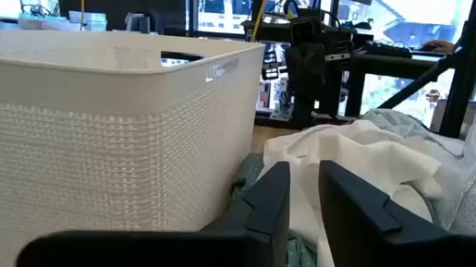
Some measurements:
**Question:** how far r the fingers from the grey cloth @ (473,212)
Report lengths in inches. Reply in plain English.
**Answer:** The straight-line distance between the gripper tips and the grey cloth @ (473,212) is 11.1 inches.

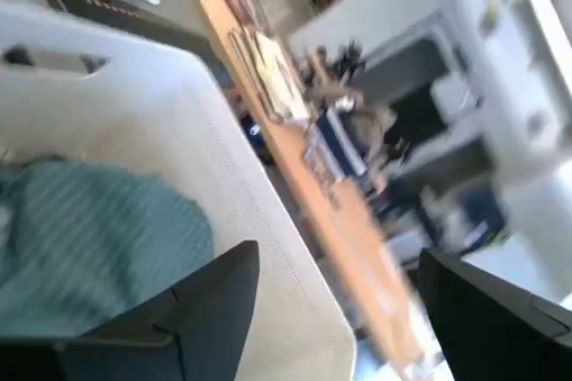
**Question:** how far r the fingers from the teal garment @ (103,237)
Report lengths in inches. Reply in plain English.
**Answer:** The straight-line distance between the gripper tips and the teal garment @ (103,237) is 8.3 inches.

